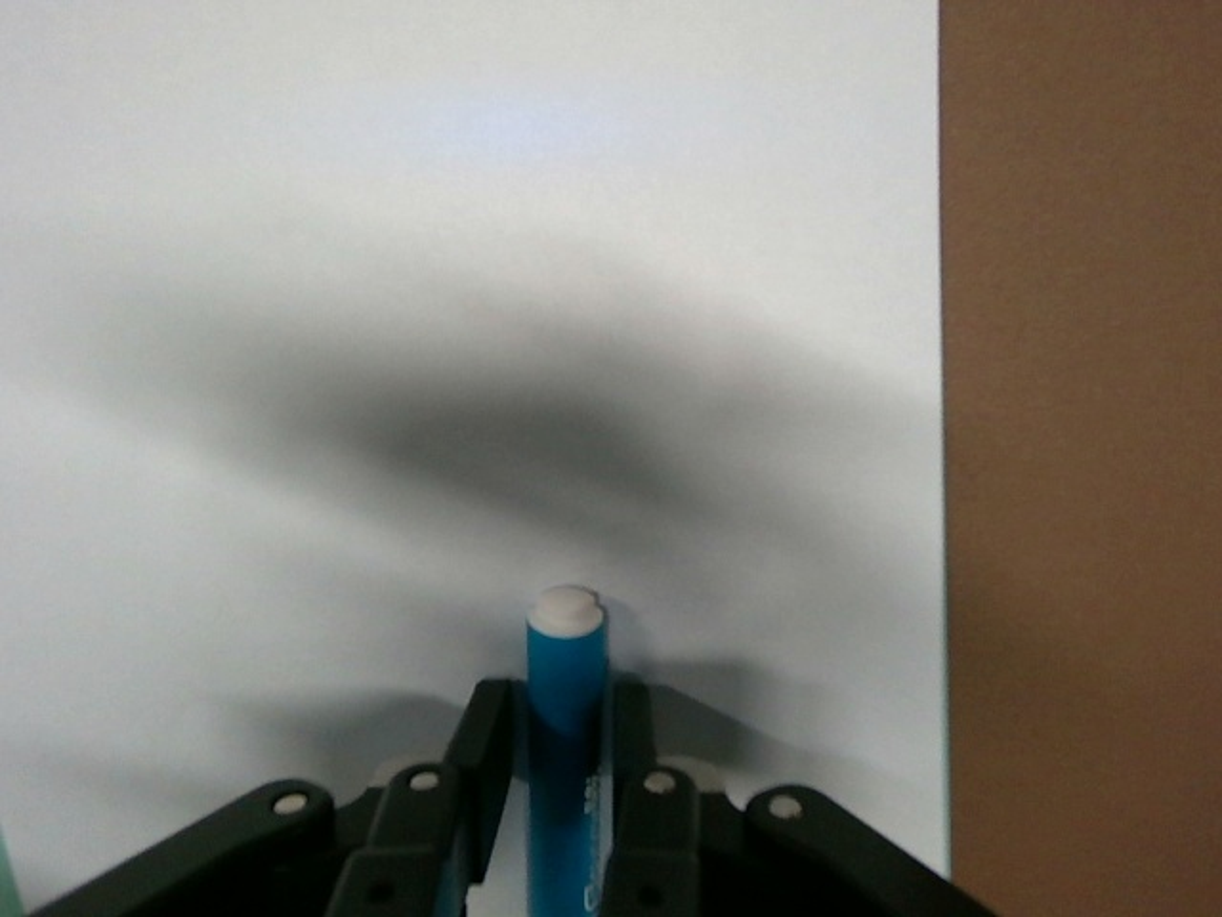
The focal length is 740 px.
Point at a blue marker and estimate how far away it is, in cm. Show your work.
Pixel: (566, 625)
Edges: (529, 751), (598, 751)
Size in the image = 598 - 529 = 69 px
Physical size ≈ 1.4 cm
Depth = focal length · physical size / size in the image = 740 · 1.4 / 69 = 15.0 cm
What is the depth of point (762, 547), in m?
0.155
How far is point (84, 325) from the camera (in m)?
0.141
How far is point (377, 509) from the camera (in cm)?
15.0
